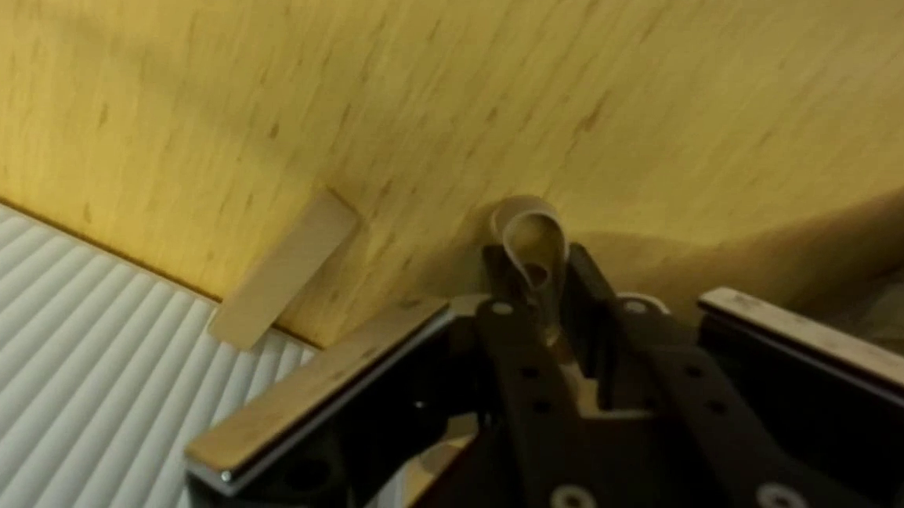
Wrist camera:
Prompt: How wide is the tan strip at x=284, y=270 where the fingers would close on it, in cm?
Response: 1.4 cm

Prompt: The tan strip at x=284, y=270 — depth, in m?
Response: 0.165 m

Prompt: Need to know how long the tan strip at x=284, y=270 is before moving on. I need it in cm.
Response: 5.5 cm

